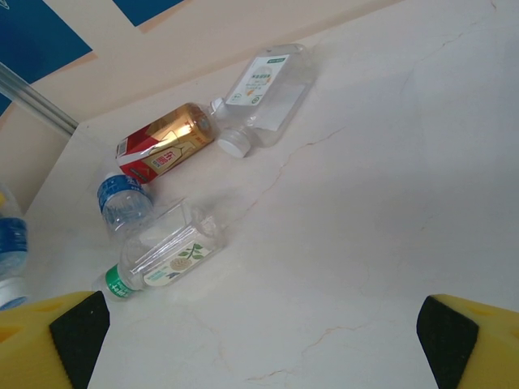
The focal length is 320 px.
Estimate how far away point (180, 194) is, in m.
0.453
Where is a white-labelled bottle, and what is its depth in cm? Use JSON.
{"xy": [253, 117], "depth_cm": 38.0}
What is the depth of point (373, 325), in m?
0.247
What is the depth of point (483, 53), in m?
0.328
